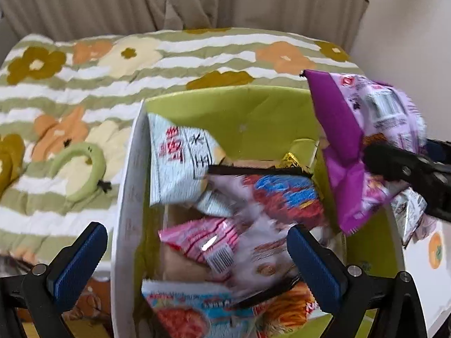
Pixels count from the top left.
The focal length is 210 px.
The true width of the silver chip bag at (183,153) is 6.5 cm.
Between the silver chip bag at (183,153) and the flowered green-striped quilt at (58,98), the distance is 74.8 cm.
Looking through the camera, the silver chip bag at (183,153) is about 18.3 cm away.
